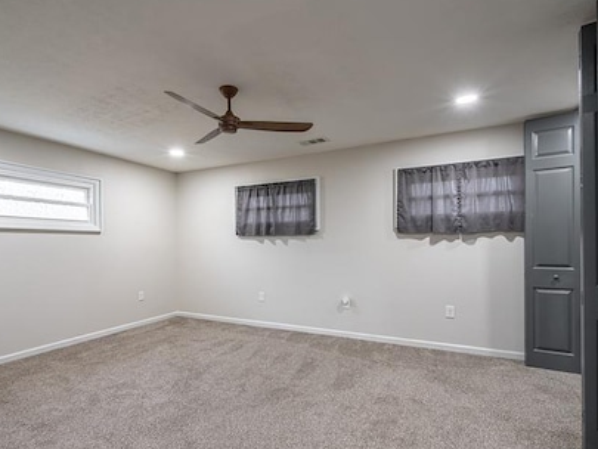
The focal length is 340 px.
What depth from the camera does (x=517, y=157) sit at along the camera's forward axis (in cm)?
359

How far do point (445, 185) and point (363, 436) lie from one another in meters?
2.75

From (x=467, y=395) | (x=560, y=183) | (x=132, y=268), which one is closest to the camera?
(x=467, y=395)

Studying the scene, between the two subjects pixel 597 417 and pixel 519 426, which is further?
pixel 519 426

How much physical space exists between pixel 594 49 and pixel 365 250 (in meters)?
2.66

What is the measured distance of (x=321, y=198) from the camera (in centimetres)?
448

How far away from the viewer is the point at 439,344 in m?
3.79

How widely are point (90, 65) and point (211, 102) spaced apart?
0.91 m

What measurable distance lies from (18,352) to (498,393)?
14.8 feet

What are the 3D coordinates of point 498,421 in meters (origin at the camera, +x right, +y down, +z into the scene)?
(1.31, 1.31, 2.27)

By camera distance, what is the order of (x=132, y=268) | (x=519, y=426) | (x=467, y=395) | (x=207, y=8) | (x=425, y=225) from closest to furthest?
(x=207, y=8) < (x=519, y=426) < (x=467, y=395) < (x=425, y=225) < (x=132, y=268)

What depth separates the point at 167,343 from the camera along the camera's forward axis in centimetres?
391

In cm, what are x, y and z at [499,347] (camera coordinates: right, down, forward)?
(204, 128, 357)

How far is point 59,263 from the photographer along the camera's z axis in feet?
12.3

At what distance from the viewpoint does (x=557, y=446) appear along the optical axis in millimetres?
2001

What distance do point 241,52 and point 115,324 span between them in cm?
388

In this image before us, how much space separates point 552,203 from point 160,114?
144 inches

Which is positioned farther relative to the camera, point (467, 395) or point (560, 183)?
point (560, 183)

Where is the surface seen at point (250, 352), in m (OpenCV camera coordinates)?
(-0.55, 1.41, 3.62)

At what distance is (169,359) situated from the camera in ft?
11.0

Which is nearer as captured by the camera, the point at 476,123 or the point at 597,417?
the point at 597,417

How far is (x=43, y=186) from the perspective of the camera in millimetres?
3743

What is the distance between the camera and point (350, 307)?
166 inches
